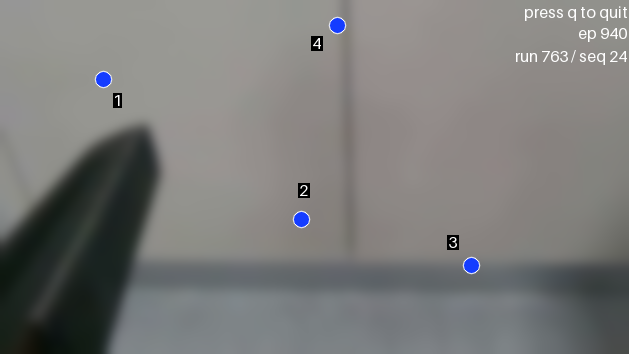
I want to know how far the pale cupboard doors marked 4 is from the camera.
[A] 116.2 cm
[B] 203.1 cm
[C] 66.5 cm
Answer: [C] 66.5 cm
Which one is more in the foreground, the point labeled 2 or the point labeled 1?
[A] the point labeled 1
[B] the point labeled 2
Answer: [A] the point labeled 1
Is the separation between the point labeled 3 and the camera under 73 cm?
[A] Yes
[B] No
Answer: [B] No
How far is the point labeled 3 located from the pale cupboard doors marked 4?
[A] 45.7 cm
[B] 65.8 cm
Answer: [A] 45.7 cm
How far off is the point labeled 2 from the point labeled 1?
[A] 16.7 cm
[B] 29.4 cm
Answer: [B] 29.4 cm
